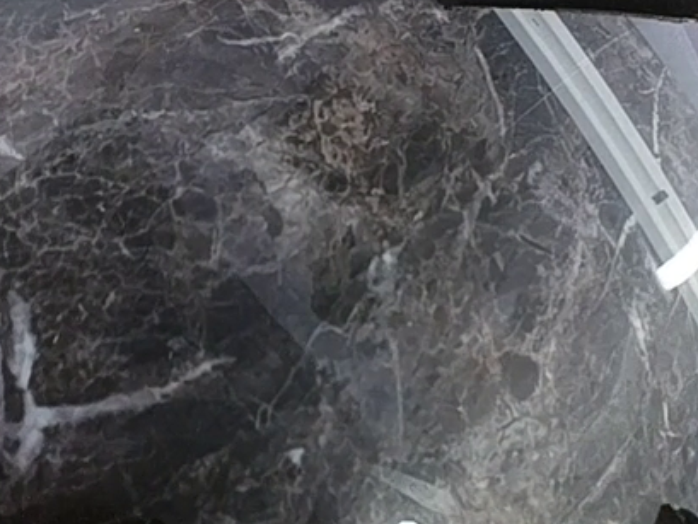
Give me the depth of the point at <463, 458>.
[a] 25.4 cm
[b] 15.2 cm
b
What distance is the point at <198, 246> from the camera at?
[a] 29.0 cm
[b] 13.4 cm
b
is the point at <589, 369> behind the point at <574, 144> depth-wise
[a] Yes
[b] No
b
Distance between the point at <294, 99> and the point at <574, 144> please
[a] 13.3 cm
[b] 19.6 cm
a
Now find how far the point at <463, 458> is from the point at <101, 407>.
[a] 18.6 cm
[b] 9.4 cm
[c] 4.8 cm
b
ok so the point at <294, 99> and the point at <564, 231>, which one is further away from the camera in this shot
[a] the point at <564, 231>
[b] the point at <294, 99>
a
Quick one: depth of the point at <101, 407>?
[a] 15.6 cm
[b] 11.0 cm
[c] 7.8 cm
b
